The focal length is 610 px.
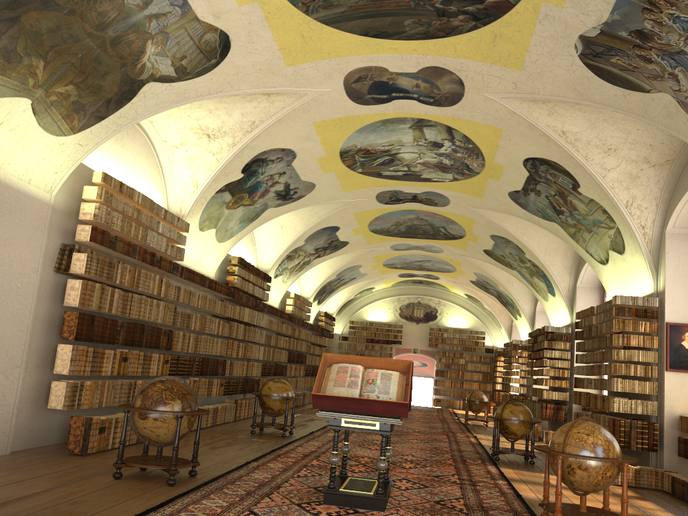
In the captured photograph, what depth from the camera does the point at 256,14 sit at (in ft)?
31.9

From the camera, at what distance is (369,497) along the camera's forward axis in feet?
25.4

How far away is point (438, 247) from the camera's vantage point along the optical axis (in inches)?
1063

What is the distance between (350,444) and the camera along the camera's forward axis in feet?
47.0

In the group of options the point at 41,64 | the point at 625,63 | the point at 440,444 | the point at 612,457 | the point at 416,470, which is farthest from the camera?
the point at 440,444

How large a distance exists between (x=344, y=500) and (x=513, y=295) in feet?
72.2

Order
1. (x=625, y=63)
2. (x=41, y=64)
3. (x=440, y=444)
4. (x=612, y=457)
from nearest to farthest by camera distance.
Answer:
(x=612, y=457) → (x=41, y=64) → (x=625, y=63) → (x=440, y=444)

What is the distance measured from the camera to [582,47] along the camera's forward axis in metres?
9.35

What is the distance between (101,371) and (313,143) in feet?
23.9

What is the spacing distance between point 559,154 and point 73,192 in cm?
976

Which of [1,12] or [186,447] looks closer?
[1,12]

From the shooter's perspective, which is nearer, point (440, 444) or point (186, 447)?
point (186, 447)

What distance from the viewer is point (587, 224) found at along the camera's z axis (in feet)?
49.6

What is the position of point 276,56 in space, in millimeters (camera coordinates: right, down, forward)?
(-1205, -3601, 10979)

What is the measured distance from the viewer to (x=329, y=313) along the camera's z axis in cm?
3771

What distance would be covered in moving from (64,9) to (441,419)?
22017 mm

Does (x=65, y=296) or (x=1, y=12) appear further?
(x=65, y=296)

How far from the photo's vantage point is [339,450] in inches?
519

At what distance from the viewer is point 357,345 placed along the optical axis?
38.2 metres

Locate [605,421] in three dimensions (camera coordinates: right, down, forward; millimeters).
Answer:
(5598, 3507, 12986)

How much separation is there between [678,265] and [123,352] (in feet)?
37.5

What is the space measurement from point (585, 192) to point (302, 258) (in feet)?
41.7

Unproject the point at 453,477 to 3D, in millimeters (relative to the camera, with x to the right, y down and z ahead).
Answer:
(1978, 3958, 10885)
